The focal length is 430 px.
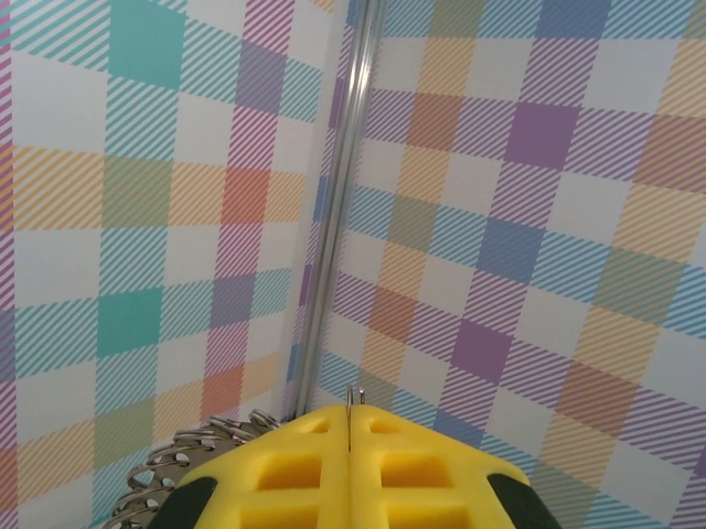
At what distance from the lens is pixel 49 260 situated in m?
0.482

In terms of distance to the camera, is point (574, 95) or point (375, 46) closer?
point (574, 95)

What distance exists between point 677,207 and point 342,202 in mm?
520

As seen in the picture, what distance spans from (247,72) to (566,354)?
625 millimetres

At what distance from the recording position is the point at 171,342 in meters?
0.650

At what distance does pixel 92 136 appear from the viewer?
478 millimetres

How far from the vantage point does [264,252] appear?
753 mm

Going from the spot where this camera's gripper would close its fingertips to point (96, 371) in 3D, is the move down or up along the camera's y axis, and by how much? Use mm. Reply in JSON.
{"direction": "down", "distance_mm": 105}

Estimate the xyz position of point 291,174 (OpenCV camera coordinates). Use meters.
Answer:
(-0.095, -0.158, 0.750)

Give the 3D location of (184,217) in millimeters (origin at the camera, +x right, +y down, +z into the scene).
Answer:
(-227, -68, 605)

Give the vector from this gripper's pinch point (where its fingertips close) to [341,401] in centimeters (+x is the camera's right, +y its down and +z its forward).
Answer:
(-1.2, 25.2, 82.3)

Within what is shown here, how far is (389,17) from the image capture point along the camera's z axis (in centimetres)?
75.2

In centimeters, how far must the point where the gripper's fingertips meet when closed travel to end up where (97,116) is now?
51.5

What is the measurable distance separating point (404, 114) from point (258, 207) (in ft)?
0.990

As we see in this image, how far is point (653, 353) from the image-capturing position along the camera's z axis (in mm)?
578

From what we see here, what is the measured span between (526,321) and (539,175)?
8.77 inches

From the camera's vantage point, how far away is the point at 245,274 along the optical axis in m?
0.731

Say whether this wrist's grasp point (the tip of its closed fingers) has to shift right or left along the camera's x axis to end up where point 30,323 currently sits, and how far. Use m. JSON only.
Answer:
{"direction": "left", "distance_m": 0.359}

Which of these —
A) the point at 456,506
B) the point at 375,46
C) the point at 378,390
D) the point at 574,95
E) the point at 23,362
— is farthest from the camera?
the point at 378,390

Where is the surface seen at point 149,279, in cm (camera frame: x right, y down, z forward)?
(-27.0, 1.8, 59.0)

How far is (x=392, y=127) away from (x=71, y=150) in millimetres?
504

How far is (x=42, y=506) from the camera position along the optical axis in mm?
559

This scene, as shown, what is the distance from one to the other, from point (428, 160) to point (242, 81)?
0.325 m

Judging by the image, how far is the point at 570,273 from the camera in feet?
2.062

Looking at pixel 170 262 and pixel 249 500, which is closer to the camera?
pixel 249 500

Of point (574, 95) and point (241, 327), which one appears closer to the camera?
point (574, 95)

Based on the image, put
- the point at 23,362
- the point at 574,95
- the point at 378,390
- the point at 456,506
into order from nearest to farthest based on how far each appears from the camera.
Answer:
the point at 456,506, the point at 23,362, the point at 574,95, the point at 378,390
